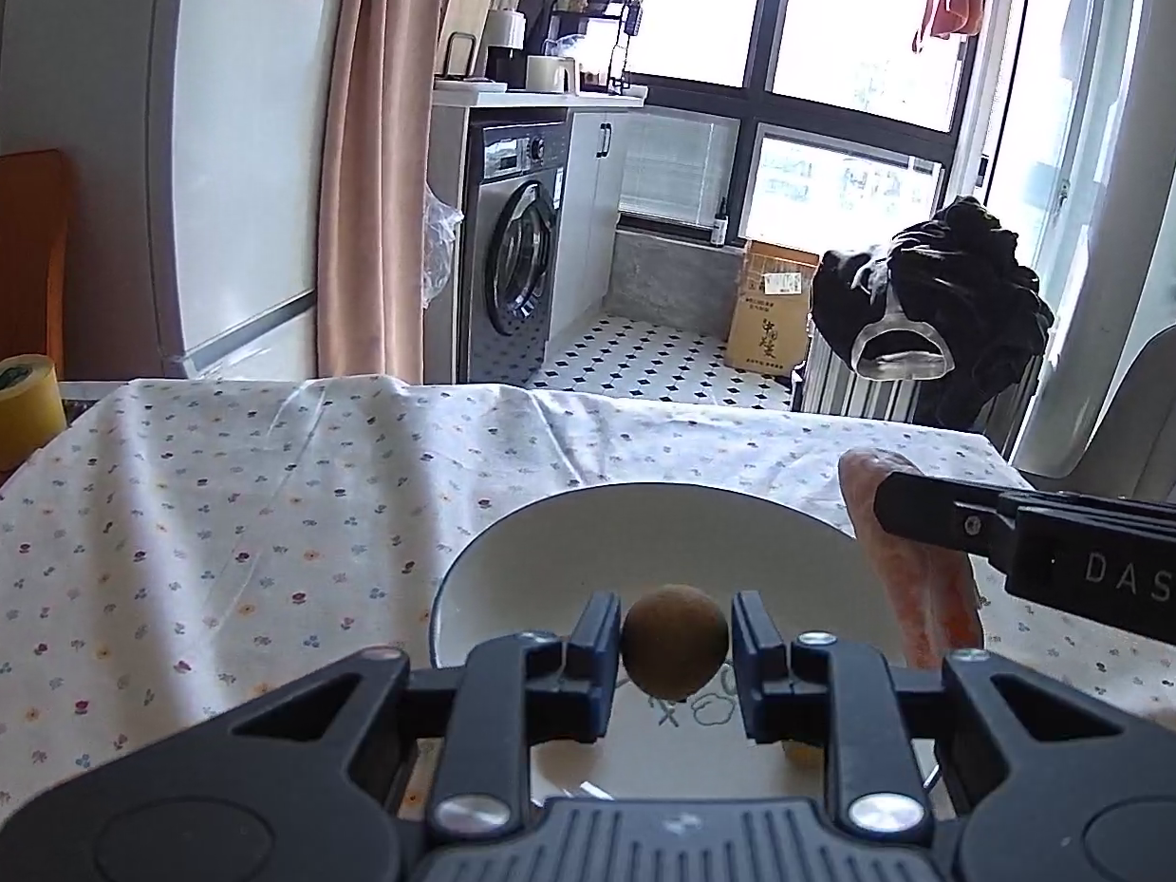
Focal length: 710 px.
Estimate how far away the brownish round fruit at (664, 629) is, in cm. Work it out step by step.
True span ~ 2.1 cm
Edge pixels: (640, 598), (706, 683)
Span in pixels = sqrt((706 - 640)**2 + (683 - 598)**2) = 108 px
Distance = focal length * true span / span in pixels = 710 * 2.1 / 108 = 13.8 cm
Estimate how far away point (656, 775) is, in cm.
23.5
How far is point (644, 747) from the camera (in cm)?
24.6
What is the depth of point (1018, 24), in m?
1.71
